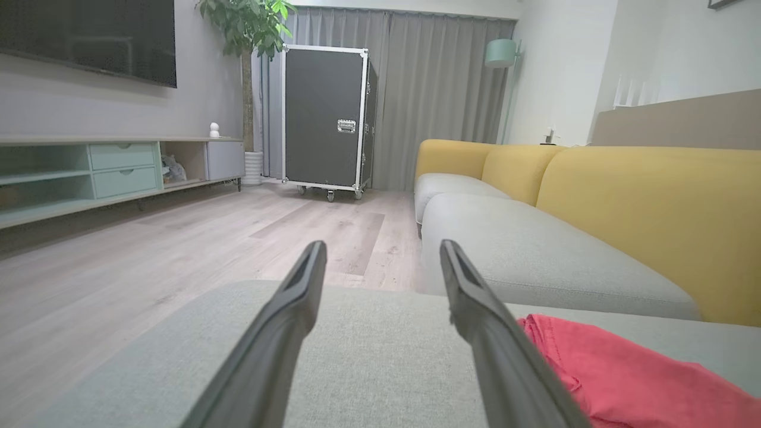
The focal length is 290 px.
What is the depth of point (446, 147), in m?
2.737
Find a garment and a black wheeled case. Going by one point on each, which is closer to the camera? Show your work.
Garment: pixel (625, 374), depth ≈ 23.3 cm
Black wheeled case: pixel (323, 115), depth ≈ 249.1 cm
Compare the depths: 23.3 < 249.1
Closer to the camera: garment
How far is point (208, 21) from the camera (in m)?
2.550
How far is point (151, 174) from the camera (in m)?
1.799
